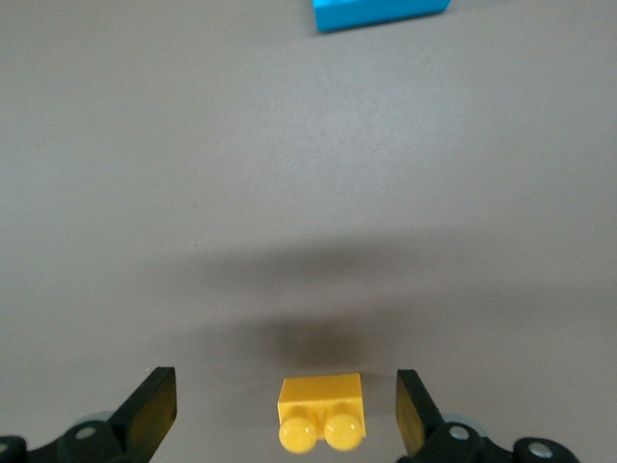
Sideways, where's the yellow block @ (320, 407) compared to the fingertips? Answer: right 1.7 cm
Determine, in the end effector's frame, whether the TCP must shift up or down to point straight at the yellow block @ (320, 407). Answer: down
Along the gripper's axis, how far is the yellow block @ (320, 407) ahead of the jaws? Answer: roughly 9.6 cm
